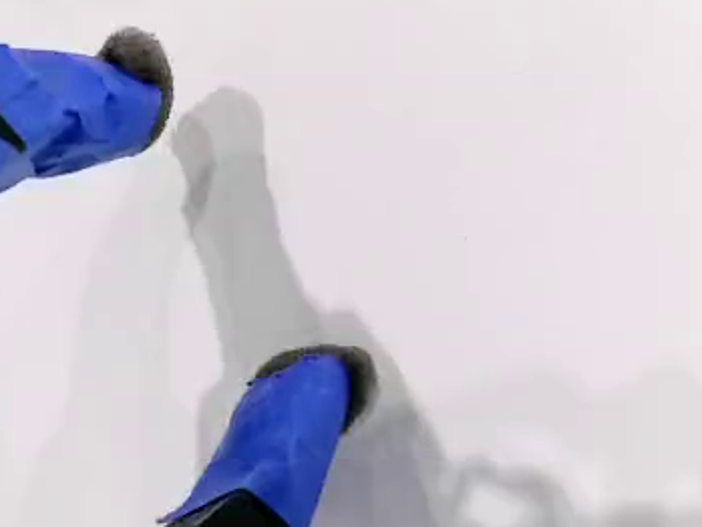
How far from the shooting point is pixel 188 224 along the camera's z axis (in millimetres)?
169

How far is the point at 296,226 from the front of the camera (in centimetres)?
15.6

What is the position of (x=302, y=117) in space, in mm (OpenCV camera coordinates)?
(-8, -24, 151)

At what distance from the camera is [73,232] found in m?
0.184

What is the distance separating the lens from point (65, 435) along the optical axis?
19.6 cm

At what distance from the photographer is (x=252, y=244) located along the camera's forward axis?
0.530 feet

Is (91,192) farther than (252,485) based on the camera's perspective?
Yes

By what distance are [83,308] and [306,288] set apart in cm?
5.5

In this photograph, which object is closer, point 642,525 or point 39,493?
point 642,525

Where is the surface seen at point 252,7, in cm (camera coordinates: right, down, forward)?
(-1.6, -4.3, 15.3)

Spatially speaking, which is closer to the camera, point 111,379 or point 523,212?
point 523,212

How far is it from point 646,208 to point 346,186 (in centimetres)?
4.9

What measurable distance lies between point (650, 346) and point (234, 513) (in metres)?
0.064

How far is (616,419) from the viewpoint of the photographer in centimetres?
13.1

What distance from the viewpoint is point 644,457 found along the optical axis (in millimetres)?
130

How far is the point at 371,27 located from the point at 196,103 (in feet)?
0.125

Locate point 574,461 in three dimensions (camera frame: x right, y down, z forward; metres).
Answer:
(0.034, 0.030, 0.136)

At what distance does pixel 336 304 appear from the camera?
15.4 cm

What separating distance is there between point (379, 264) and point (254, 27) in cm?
4.5

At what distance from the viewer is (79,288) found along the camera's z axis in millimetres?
186

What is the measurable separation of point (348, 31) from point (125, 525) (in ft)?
0.365
